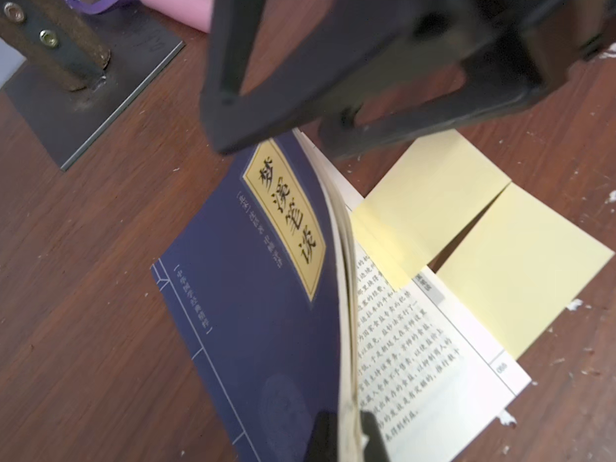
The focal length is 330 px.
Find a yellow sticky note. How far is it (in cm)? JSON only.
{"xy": [525, 260], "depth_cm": 17.0}
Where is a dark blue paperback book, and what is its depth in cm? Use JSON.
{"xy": [244, 274], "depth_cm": 20.0}
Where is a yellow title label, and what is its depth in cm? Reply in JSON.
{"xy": [280, 210], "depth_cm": 20.2}
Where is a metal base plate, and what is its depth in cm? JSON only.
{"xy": [69, 117], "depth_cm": 28.5}
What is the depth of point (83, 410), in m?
0.202
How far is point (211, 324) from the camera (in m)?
0.198
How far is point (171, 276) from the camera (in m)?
0.216
